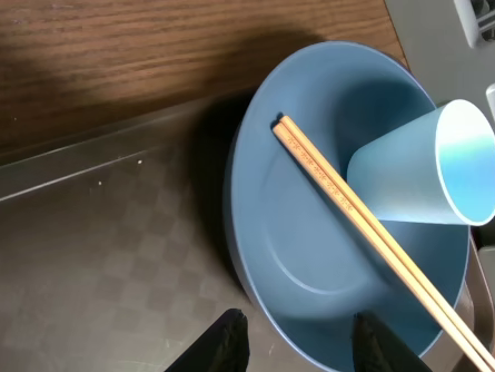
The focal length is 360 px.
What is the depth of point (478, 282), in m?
0.349
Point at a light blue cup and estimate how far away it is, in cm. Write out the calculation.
Pixel: (425, 174)
Opposite edges: (405, 124), (452, 223)
Apparent size = √((452 - 405)² + (223 - 124)²) = 110 px
True size ≈ 6.7 cm
Distance from the camera = focal length · true size / apparent size = 360 · 6.7 / 110 = 21.9 cm
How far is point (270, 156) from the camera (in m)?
0.232
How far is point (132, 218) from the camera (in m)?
0.183
